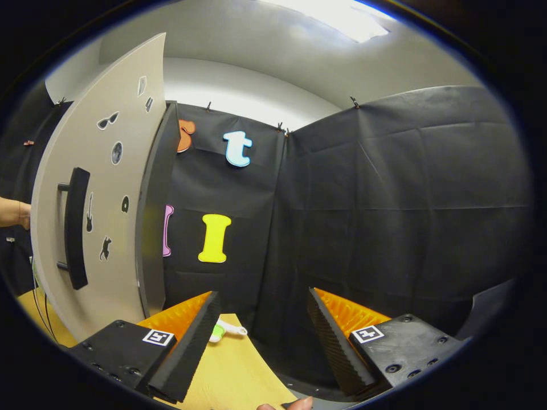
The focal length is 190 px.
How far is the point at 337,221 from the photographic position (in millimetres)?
816

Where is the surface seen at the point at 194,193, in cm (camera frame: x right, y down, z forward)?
(-44.7, -7.7, 96.6)

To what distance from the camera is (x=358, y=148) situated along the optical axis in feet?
2.52

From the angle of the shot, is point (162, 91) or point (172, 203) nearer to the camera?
point (162, 91)

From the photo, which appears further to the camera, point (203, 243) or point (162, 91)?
point (203, 243)

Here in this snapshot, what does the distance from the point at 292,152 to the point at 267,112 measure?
49.8cm

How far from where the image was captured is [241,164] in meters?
1.14

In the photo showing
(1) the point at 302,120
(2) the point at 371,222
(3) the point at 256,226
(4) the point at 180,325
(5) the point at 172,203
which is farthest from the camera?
(1) the point at 302,120

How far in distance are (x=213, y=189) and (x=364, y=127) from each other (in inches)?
35.98

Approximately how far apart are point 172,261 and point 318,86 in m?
2.31

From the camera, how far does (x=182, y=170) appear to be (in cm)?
92.1

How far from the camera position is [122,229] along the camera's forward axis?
289 millimetres

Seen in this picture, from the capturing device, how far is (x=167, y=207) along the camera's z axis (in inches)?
34.03

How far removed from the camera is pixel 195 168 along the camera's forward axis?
970 millimetres

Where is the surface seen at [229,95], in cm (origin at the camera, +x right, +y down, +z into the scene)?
(-31.5, -94.5, 113.0)

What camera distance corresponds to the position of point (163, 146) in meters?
0.47

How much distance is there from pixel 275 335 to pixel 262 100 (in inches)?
81.67

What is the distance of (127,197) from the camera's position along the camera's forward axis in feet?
1.03

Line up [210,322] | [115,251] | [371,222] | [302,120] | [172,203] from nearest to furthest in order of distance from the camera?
[210,322]
[115,251]
[371,222]
[172,203]
[302,120]

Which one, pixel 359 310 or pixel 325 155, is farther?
pixel 325 155

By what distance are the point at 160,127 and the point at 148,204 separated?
0.26 metres

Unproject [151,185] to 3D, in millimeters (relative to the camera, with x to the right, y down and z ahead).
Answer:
(-345, -66, 436)

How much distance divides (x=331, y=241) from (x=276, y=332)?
852 millimetres
